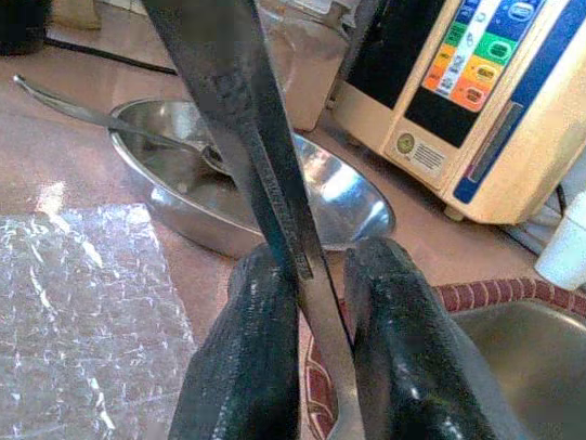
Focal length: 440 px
> Which lies at the greater depth: the surface at x=206, y=231 or the surface at x=248, y=153?
surface at x=206, y=231
> Depth reading at the surface at x=228, y=323? Measure in mm. A rough figure will do. Just the number.
68
> Determine the distance from the surface at x=561, y=363 to the surface at x=248, y=153. Measure in mm. A rough figure will do. Just the number.
401
> Tell me the distance from the camera to the surface at x=561, y=363. Measure in mm. A rough figure will do. Just the number.
363
> what is distance of the surface at x=53, y=250 to the camera
Measure in mm. A rough figure will do. Just the number.
178
> Is the distance from the camera to the surface at x=411, y=330 greater than the distance to the surface at x=61, y=220? Answer yes or no.
No
